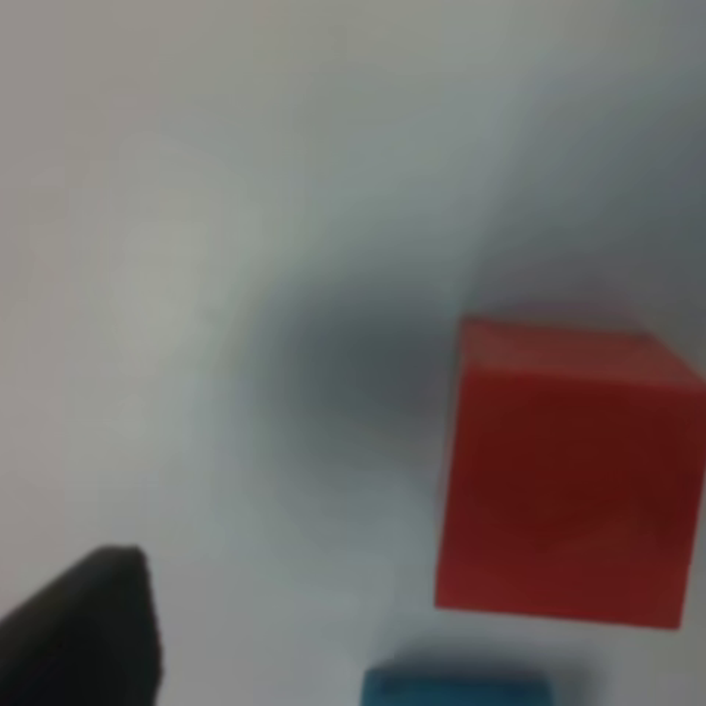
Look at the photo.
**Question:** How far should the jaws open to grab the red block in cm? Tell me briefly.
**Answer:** Maybe 3.6 centimeters.

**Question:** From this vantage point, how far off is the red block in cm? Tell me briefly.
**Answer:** The red block sits about 12.8 centimeters away.

